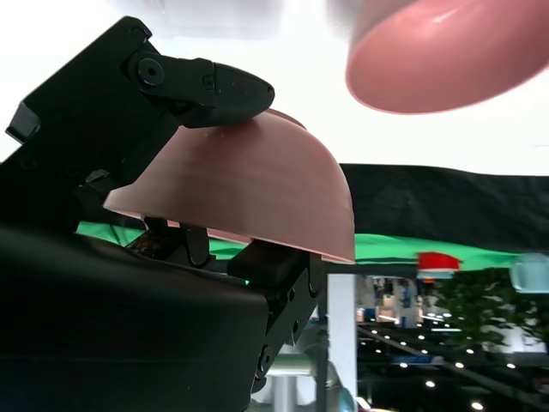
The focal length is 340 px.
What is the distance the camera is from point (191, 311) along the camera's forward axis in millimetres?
68

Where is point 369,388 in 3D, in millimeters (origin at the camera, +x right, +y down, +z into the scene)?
(1253, 2440, 4547)

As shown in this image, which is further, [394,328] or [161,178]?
[394,328]

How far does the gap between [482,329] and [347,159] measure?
3828 millimetres

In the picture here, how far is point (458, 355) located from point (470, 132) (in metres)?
4.88

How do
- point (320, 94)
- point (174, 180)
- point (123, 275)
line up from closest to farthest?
point (123, 275) < point (174, 180) < point (320, 94)

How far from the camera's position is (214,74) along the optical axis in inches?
3.77

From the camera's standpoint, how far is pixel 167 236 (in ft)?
0.40

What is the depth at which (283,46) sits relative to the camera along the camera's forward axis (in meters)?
0.27

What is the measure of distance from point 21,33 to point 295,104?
242mm

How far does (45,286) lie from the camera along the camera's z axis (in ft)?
0.17

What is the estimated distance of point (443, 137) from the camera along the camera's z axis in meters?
0.43

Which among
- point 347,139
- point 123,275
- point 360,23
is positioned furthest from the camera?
point 347,139

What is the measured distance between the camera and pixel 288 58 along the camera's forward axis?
0.29 m

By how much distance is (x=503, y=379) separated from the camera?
407.4 cm

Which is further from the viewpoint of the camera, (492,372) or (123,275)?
(492,372)

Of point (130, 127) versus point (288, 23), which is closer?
point (130, 127)

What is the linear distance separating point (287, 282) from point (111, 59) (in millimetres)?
83

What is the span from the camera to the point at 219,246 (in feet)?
2.61

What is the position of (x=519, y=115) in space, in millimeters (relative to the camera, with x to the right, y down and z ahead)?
(271, -104, 373)

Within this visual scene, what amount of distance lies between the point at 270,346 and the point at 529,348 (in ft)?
16.08

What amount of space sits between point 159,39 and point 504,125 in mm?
390

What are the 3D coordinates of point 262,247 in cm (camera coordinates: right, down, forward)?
(-0.5, 1.4, 12.3)
